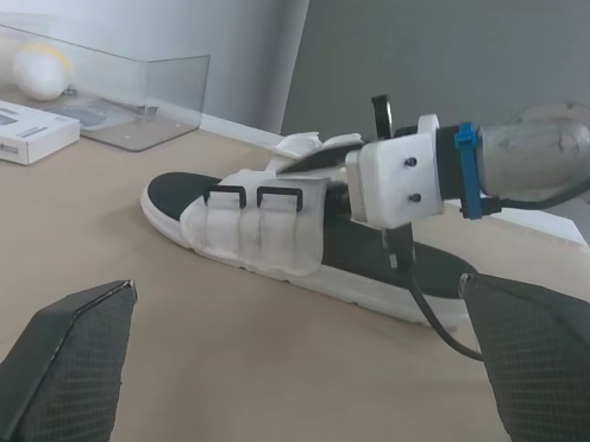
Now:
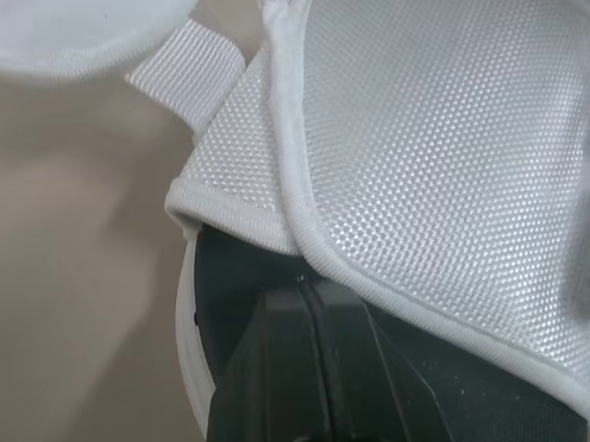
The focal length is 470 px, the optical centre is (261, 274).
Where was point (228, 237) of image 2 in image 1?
moved
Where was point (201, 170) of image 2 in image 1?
moved
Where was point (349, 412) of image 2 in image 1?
on the gripper
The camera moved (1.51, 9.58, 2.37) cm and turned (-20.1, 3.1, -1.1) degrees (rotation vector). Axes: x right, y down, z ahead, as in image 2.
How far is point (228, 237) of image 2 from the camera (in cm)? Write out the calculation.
In image 1: it moved, so can't triangulate
Depth by eye: about 10.1 cm
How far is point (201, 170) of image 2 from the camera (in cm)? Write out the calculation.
In image 1: it moved, so can't triangulate
Depth by eye: about 9.9 cm
